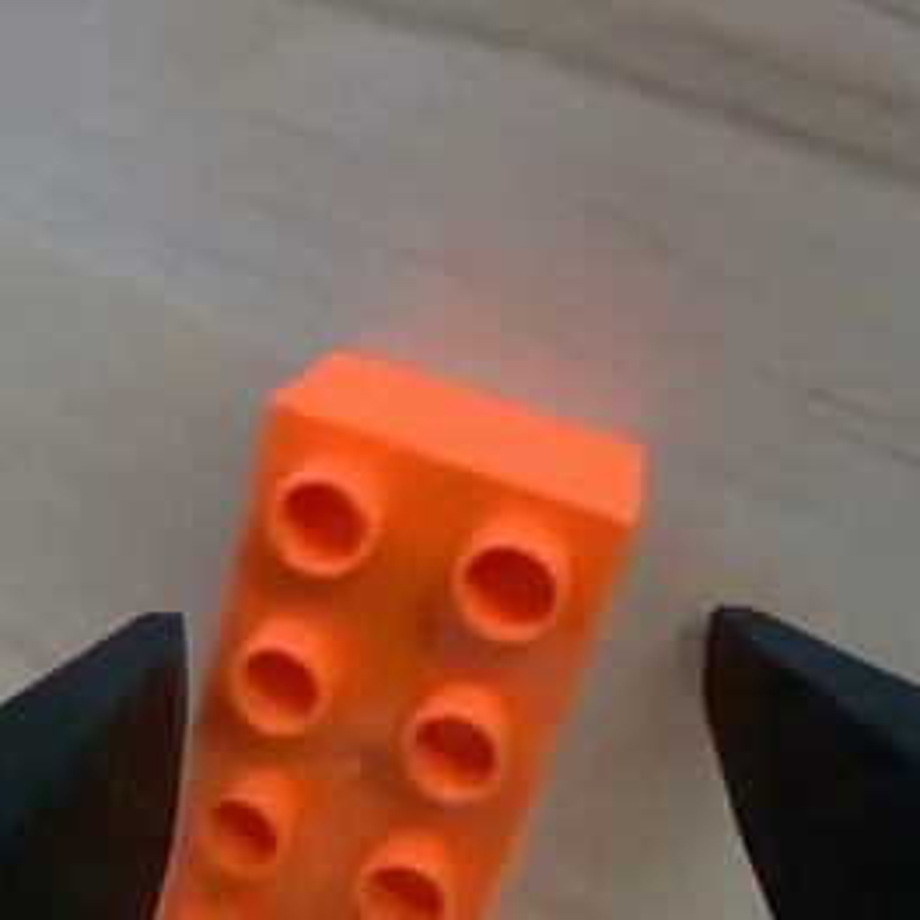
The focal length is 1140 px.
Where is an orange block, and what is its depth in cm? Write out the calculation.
Position in the image: (446, 508)
Opposite edges: (216, 661), (545, 769)
Size in the image = √((545 - 216)² + (769 - 661)²) = 346 px
True size ≈ 3.0 cm
Distance from the camera = focal length · true size / size in the image = 1140 · 3.0 / 346 = 9.9 cm
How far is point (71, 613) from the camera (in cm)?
13.2
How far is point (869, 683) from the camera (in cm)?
8.6
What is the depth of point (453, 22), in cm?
10.1
